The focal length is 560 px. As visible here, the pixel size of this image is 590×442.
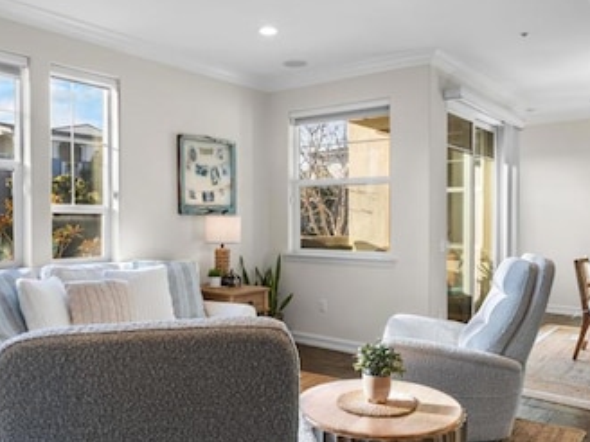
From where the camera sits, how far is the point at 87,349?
981 millimetres

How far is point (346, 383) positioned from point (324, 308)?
8.83ft

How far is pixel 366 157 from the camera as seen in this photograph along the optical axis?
510 cm

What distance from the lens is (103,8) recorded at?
12.3ft

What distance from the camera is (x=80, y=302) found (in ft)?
10.7

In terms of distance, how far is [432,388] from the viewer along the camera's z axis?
2.62 meters

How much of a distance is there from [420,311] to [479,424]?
187cm

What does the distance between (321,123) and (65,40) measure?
7.75ft

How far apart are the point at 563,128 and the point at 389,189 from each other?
3.67 meters

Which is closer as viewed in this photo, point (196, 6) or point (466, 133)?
point (196, 6)

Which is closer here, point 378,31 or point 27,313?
point 27,313

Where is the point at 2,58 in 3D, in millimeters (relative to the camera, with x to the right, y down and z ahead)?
(-1913, -1060, 3710)

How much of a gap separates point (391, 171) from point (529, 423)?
92.3 inches

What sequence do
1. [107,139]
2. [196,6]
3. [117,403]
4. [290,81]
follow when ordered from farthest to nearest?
[290,81], [107,139], [196,6], [117,403]

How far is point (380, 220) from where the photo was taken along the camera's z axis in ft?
16.4

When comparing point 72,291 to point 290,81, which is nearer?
point 72,291

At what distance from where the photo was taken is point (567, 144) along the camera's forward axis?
7180mm

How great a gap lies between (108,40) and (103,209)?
50.2 inches

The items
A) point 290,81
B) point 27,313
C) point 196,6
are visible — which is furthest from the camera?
point 290,81

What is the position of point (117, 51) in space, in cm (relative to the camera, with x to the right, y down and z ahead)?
(-137, -131, 438)

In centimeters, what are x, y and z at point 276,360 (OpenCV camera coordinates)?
(-4, 27, 105)

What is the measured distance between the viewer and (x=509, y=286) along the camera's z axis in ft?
9.54

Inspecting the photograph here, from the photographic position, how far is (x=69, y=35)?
405 cm
